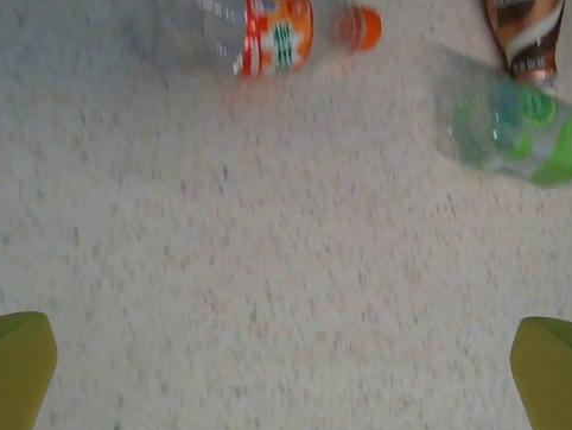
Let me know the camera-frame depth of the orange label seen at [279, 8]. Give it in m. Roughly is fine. 0.25 metres
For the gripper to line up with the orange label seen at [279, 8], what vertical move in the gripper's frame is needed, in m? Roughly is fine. 0.04 metres up
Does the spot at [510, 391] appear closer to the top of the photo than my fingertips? no
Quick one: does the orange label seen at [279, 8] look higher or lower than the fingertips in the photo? higher
